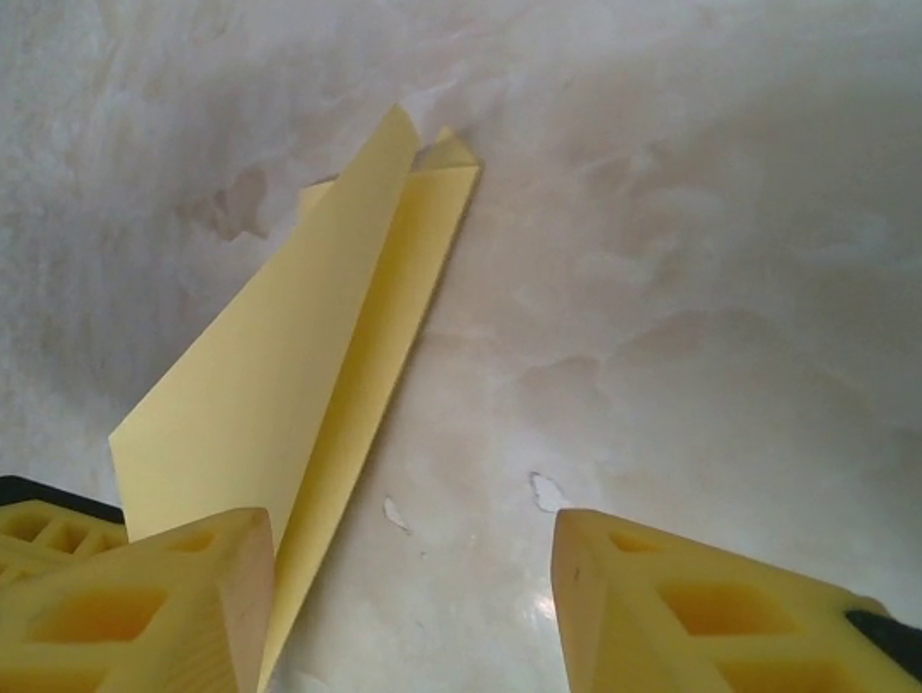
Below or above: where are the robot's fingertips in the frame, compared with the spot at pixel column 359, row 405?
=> Below
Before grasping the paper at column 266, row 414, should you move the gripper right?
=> No
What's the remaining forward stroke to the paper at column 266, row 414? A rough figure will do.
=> 6 cm
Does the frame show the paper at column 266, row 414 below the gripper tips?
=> No
